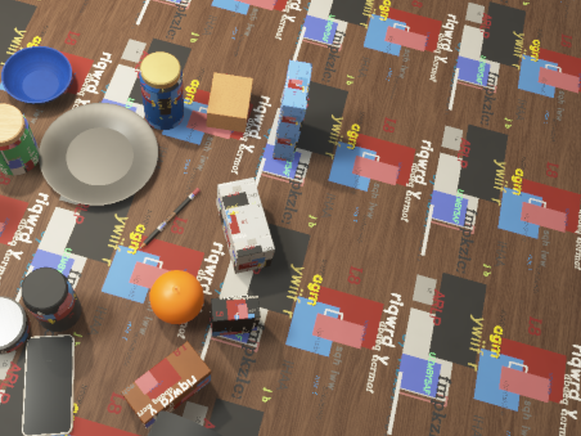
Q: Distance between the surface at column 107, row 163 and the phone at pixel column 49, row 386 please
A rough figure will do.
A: 39cm
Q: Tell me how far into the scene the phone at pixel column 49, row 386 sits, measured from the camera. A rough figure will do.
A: 97cm
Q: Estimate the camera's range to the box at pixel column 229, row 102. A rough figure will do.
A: 118cm
